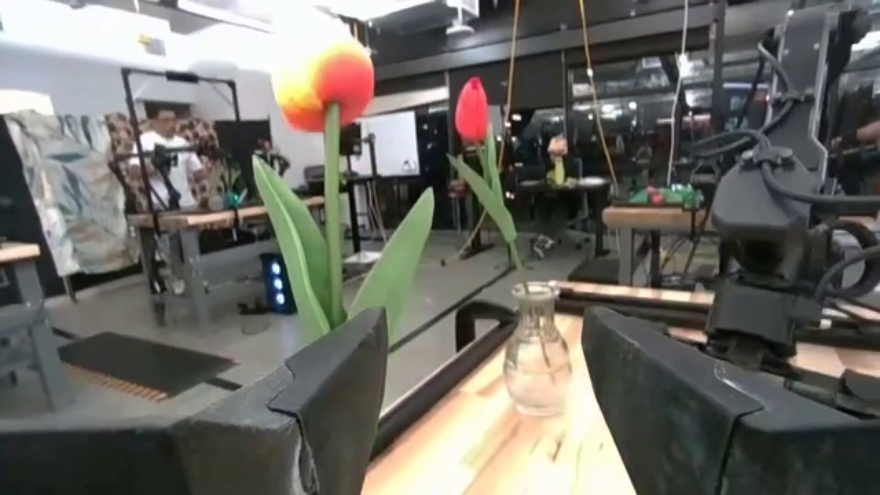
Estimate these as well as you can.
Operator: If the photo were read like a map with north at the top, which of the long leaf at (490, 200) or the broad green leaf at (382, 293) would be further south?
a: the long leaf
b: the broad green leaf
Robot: b
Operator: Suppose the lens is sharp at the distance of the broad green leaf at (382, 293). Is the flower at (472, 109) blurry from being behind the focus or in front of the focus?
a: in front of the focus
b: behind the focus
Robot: b
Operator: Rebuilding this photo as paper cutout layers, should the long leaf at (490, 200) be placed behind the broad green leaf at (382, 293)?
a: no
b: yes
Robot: b
